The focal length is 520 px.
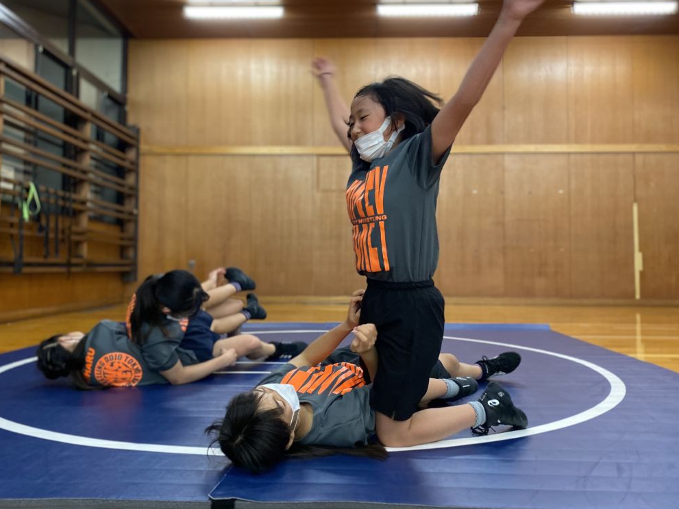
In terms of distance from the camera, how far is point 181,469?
60.9 inches

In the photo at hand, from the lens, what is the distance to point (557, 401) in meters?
2.40

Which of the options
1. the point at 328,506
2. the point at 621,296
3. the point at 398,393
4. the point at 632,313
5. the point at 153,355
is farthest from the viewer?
the point at 621,296

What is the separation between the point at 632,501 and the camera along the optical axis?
4.40ft

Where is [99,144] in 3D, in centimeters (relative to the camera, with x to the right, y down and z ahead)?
(-359, -164, 764)

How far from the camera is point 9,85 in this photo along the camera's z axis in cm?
599

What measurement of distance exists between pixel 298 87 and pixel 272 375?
26.2 feet

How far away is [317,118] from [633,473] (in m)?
8.19

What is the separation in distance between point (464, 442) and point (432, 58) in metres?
8.21

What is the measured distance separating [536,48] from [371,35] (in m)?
6.85

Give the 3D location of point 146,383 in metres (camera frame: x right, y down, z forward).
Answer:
(-1.04, 0.70, 2.77)

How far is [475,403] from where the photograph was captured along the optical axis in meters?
1.96

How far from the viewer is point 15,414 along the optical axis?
2.18 m

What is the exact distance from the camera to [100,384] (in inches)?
106

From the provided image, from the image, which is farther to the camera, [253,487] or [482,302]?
[482,302]

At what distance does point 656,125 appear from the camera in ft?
29.0

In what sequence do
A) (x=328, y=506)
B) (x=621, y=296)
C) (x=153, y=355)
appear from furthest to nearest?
(x=621, y=296) → (x=153, y=355) → (x=328, y=506)

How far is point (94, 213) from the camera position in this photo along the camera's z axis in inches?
302

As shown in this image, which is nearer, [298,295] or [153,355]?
[153,355]

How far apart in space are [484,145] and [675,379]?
6614 mm

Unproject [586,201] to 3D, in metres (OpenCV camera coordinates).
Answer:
(4.18, -0.91, 8.80)

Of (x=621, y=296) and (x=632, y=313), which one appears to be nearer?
(x=632, y=313)

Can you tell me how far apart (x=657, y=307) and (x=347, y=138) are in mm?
8202
